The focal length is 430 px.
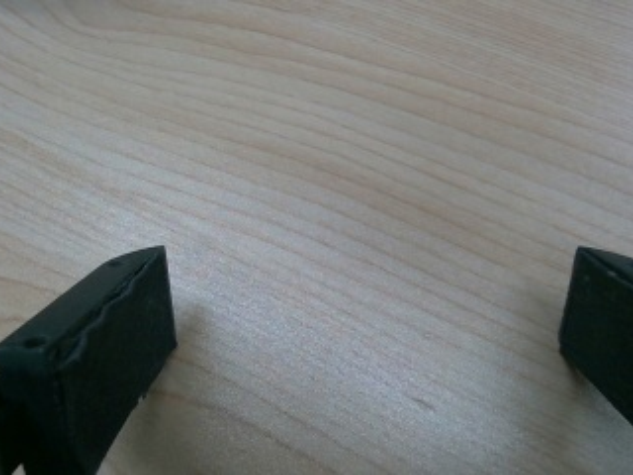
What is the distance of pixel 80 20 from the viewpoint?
5.94 inches

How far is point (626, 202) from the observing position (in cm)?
11.1

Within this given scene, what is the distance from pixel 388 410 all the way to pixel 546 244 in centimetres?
5.8

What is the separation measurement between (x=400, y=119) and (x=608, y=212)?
6.1 cm

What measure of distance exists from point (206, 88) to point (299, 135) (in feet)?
0.115

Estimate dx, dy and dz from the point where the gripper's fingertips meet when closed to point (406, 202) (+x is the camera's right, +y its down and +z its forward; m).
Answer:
(0.011, -0.016, 0.001)

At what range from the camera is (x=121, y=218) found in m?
0.113

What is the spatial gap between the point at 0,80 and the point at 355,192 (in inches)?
4.68

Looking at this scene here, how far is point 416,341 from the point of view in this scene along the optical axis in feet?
0.314

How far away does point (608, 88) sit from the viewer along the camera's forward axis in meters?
0.130

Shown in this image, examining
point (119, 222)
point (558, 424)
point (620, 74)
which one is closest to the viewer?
point (558, 424)

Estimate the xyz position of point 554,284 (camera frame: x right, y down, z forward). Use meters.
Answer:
(0.057, 0.011, 0.101)

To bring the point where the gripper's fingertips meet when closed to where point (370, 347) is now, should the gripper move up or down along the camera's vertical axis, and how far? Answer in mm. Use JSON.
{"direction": "down", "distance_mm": 18}

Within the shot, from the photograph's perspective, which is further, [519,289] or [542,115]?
[542,115]

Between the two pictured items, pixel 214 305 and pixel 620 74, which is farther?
pixel 620 74

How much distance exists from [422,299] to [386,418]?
0.028 meters

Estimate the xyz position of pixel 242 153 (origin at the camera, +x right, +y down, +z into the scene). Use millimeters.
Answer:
(-21, -24, 122)

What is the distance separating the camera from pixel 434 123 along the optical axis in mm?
125

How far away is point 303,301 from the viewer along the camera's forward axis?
10.1cm

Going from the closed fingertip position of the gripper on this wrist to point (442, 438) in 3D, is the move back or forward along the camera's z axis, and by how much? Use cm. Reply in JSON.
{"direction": "back", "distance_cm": 2.6}

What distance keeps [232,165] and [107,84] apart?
53 mm

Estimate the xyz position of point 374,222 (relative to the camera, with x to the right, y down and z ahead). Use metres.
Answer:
(0.015, -0.004, 0.110)

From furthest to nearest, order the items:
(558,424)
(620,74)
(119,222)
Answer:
(620,74), (119,222), (558,424)

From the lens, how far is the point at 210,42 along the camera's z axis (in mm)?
144

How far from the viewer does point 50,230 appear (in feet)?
0.367

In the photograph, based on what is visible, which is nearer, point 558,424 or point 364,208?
point 558,424

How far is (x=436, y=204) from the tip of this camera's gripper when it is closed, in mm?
24
